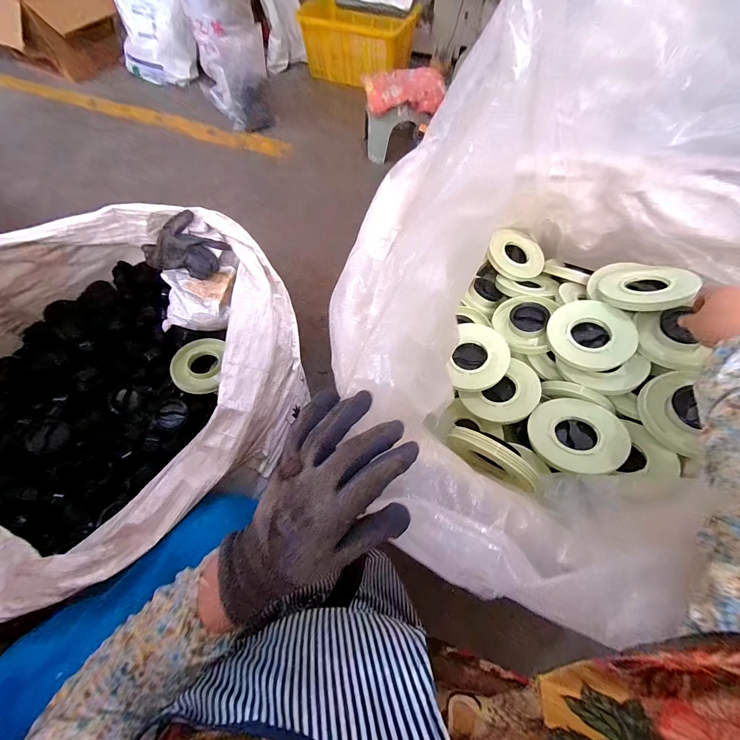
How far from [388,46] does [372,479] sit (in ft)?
7.98

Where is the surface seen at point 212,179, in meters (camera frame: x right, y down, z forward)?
(-0.788, -0.956, 1.656)

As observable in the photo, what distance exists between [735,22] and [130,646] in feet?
2.91

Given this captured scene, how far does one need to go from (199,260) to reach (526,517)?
0.75 metres

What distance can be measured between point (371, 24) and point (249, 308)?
2.27 metres

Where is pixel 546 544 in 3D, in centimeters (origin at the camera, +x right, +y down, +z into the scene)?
(17.0, 16.9, 31.9)

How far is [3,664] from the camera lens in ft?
1.46

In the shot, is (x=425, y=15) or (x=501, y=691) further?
(x=425, y=15)

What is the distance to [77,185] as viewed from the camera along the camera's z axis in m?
1.43

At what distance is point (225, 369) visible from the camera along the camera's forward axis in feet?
1.85

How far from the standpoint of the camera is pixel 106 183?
4.853ft

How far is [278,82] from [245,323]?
224.6cm

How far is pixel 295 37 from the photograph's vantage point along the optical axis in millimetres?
1982

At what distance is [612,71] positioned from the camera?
446mm

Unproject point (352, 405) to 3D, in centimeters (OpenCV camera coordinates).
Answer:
(-1.5, 3.0, 27.4)

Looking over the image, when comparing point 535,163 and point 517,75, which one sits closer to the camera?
point 517,75

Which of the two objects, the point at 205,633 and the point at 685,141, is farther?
the point at 685,141

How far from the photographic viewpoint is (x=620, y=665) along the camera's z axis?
0.20 m

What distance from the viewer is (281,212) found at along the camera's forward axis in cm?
164.6

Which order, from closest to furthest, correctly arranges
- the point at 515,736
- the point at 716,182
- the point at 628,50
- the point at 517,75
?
the point at 515,736, the point at 517,75, the point at 628,50, the point at 716,182

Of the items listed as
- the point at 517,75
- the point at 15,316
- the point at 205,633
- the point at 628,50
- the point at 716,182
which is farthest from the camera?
the point at 15,316

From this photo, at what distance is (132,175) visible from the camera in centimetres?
152.2

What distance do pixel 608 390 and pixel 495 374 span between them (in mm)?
176
